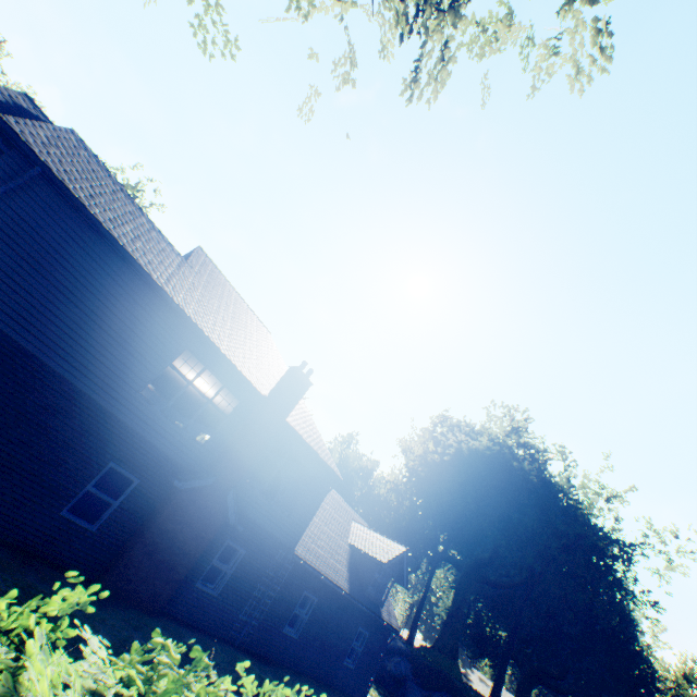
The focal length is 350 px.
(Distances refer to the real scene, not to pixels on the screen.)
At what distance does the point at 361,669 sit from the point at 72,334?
2018cm

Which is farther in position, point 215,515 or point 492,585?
point 492,585

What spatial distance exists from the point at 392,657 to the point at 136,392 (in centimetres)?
3080

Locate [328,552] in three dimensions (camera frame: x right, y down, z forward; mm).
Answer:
(-978, 9915, 16922)

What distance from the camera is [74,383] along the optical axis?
9.26 m

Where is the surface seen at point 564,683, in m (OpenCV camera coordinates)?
(28.71, 44.47, 46.28)

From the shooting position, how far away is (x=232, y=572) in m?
12.5

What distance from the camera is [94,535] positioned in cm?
962

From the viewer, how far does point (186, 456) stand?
11.3 meters

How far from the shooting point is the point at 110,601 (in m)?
9.09

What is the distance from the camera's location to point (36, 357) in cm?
871

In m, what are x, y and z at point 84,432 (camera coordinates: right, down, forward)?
(-7.15, 2.28, 9.43)

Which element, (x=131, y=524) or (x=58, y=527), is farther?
(x=131, y=524)

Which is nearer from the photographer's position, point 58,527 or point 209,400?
point 58,527

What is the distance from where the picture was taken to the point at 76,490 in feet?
30.6

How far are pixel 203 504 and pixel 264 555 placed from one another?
405cm

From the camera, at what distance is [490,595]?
46312mm

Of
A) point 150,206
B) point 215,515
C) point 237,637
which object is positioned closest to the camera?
point 215,515

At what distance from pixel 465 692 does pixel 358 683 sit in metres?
15.1

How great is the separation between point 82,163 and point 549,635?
64.6 meters

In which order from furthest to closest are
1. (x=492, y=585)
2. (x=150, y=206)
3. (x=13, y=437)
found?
(x=492, y=585)
(x=150, y=206)
(x=13, y=437)

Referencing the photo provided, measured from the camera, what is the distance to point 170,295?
10.7 metres

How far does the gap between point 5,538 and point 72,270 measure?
6.74m
